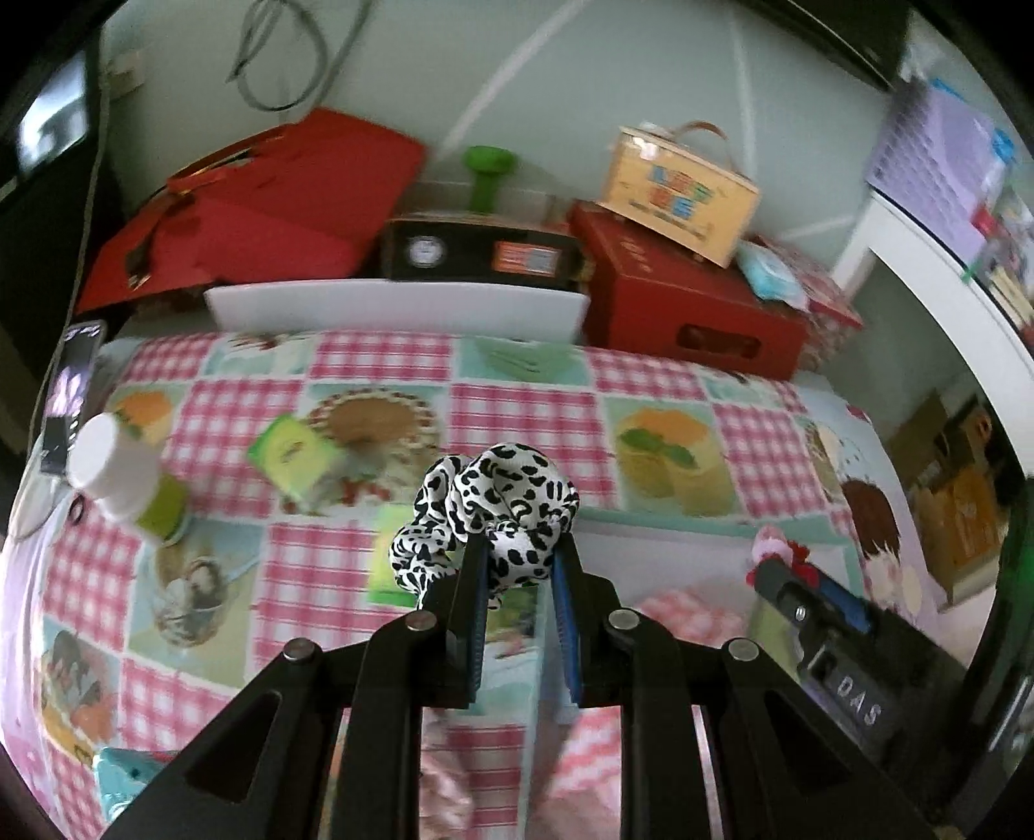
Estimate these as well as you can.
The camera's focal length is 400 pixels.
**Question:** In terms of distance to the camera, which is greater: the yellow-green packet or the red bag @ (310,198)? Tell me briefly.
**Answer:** The red bag is farther.

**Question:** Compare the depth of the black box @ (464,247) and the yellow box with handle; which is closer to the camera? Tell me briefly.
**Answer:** The black box is the nearer one.

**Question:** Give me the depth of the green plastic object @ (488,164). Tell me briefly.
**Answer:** Estimated at 44.8 centimeters.

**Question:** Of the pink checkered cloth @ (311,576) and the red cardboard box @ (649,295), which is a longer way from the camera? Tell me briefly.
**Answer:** the red cardboard box

